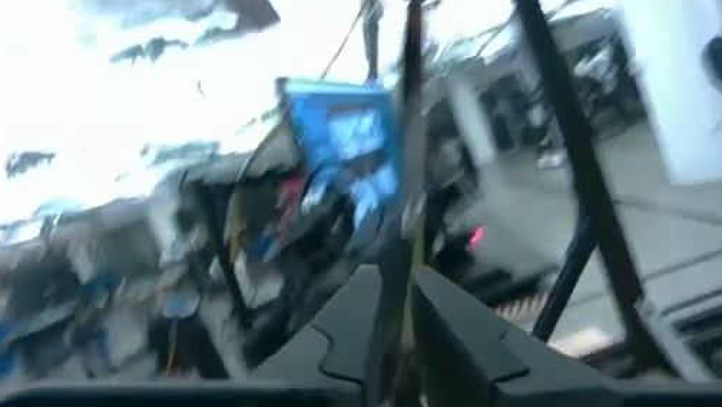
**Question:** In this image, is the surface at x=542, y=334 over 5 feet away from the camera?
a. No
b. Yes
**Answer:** a. No

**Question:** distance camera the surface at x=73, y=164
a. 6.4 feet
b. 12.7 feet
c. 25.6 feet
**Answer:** b. 12.7 feet

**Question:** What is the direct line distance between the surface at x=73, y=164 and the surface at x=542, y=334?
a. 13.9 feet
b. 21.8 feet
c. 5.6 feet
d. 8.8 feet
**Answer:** a. 13.9 feet

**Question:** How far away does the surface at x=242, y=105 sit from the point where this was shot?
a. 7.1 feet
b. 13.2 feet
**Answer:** b. 13.2 feet

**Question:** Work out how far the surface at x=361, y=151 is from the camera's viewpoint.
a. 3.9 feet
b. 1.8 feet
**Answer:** a. 3.9 feet

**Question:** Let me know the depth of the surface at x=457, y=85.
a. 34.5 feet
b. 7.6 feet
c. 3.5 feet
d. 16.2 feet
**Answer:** d. 16.2 feet

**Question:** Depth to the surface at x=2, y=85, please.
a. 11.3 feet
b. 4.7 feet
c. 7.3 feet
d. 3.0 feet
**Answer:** a. 11.3 feet

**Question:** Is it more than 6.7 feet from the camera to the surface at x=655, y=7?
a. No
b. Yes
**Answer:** b. Yes

